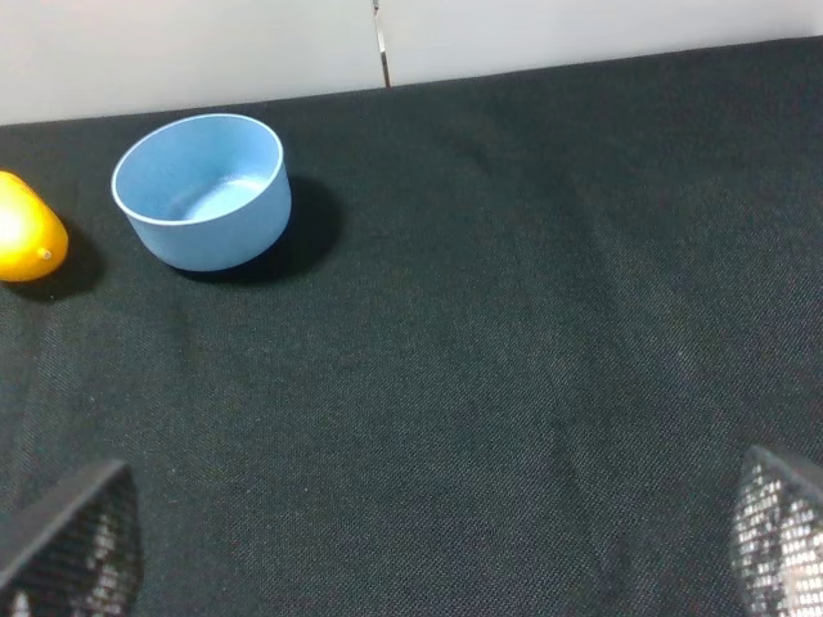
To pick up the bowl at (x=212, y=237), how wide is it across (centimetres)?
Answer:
9.9 cm, roughly.
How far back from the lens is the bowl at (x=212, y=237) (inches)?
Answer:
Maybe 18.8 in.
